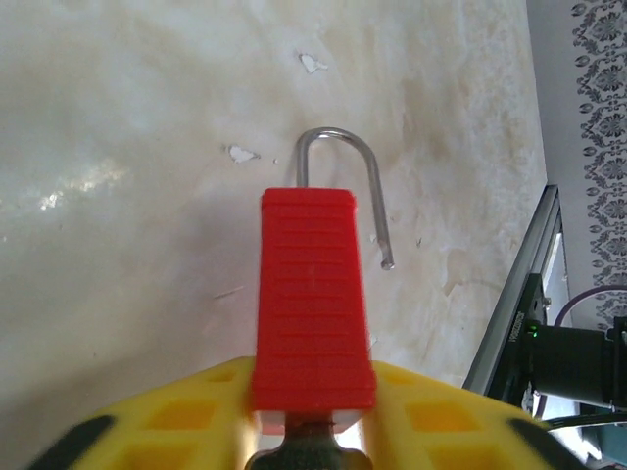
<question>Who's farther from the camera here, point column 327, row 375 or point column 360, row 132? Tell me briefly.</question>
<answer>point column 360, row 132</answer>
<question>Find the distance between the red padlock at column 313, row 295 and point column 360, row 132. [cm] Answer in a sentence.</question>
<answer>It's about 11.4 cm.</answer>
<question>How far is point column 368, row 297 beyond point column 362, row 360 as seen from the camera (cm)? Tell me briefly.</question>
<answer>Something like 10.4 cm.</answer>
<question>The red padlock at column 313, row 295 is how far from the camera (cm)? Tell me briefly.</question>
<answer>Around 7.0 cm.</answer>
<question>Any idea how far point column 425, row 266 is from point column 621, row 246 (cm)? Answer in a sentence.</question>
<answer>The distance is about 51.4 cm.</answer>
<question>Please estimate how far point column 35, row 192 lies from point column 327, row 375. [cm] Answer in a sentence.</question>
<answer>That's roughly 6.8 cm.</answer>
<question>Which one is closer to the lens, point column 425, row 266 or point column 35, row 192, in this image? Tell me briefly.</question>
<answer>Looks like point column 35, row 192.</answer>
